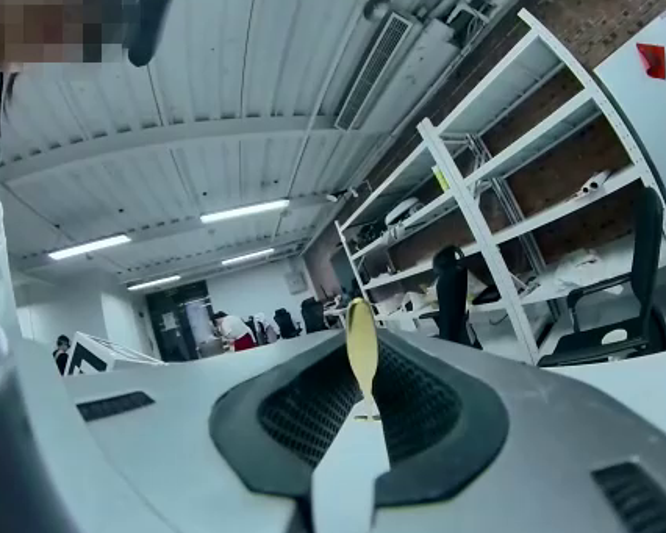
> From the spot at 527,344, how far is the spot at 466,319? Give it in meters. Reply in plain English.
Straight-line distance, the spot at 527,344 to the spot at 466,319: 0.46 m.
> Which one is deeper in the image, the spot at 543,143 or the spot at 185,238? Answer in a sentence.
Comparing the spot at 543,143 and the spot at 185,238, the more distant object is the spot at 185,238.
> So how far away from us is the spot at 168,160 in this picture? Give it in meters. Answer in a sentence.
The spot at 168,160 appears at a camera distance of 2.13 m.
